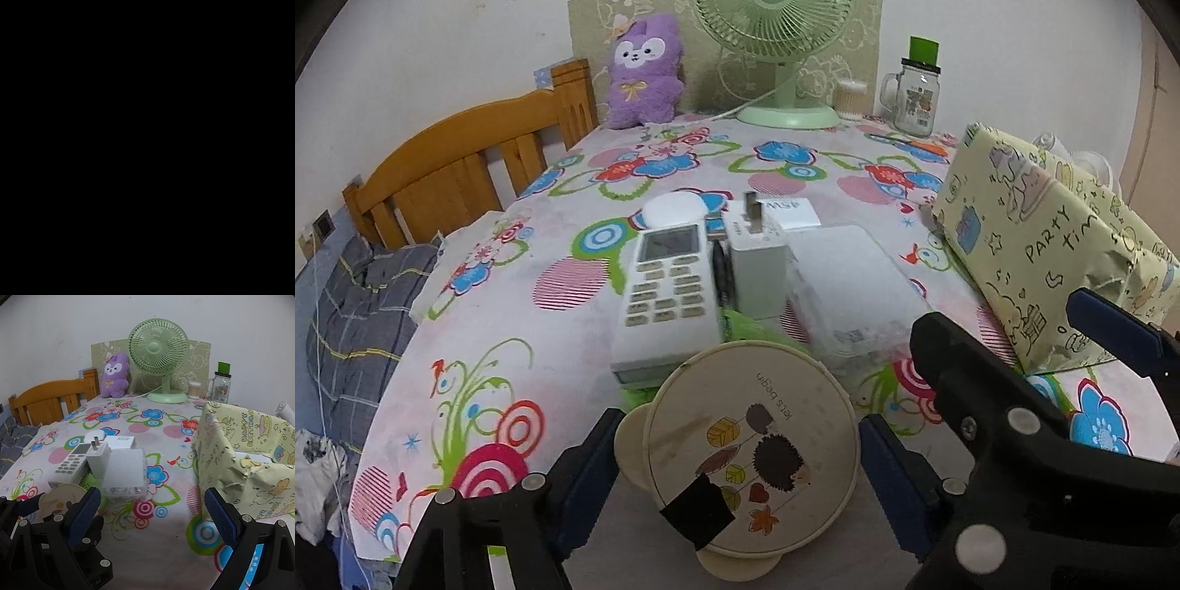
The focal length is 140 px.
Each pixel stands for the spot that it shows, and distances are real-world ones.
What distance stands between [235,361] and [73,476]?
770 mm

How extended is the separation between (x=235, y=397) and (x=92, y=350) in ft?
2.565

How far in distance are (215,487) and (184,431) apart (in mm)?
222

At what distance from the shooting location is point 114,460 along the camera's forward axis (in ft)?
0.638

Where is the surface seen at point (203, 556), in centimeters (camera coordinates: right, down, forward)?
(5.8, 12.0, 10.1)

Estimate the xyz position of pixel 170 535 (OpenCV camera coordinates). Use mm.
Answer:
(24, 103, 129)

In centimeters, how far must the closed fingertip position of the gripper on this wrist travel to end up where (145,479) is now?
4.4

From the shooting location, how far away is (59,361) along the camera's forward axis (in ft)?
1.985

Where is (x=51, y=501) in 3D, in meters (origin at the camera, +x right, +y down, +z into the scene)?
(-0.116, 0.068, 0.128)

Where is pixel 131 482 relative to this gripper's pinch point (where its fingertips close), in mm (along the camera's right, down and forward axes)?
(-25, 4, 36)

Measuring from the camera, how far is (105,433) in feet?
1.055

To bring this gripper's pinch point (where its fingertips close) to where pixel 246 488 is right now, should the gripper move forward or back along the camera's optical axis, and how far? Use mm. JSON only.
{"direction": "back", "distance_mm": 38}

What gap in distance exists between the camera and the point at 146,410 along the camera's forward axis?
0.445m

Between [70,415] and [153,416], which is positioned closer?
[153,416]

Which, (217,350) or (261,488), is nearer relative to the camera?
(261,488)

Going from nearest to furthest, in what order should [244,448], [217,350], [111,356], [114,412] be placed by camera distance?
[244,448]
[114,412]
[217,350]
[111,356]

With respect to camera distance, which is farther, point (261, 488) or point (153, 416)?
point (153, 416)

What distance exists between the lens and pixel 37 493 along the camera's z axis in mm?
168

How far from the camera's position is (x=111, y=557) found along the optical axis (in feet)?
0.349

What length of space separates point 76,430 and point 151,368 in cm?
31.4

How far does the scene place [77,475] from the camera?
0.175m

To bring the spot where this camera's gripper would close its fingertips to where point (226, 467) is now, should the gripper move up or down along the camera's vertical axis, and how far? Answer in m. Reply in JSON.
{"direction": "up", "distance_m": 0.024}

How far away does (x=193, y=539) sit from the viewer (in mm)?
122

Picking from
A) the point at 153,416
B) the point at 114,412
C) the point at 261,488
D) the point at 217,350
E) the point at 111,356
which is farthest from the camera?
the point at 111,356

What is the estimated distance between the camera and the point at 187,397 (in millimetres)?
586

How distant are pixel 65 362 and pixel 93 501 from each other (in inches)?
33.45
